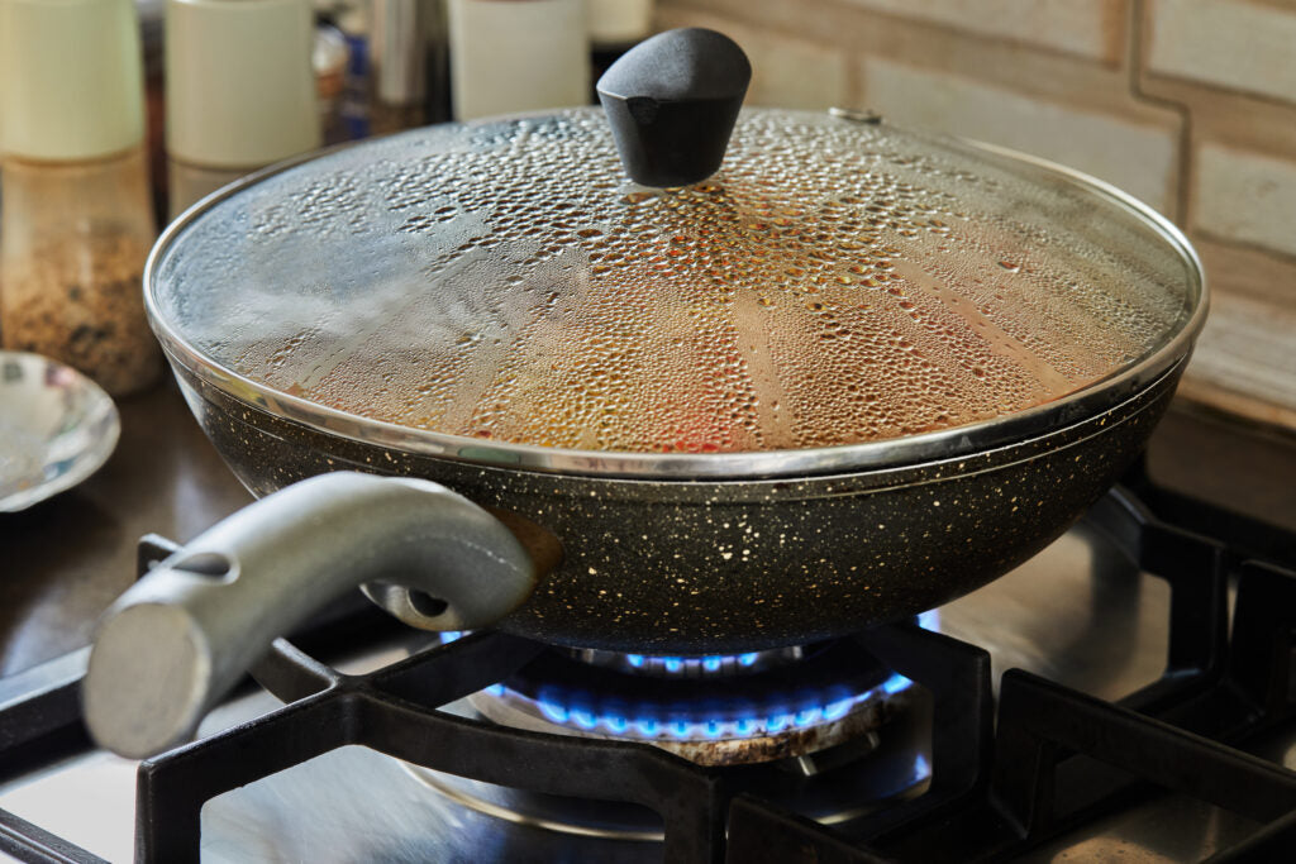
the glass lid at (676, 295) longest visible dimension = 29 cm
grip width for the grey pan handle at (284, 590) = 3 cm
longest side of the metal rim of lid at (696, 462) = 26 cm
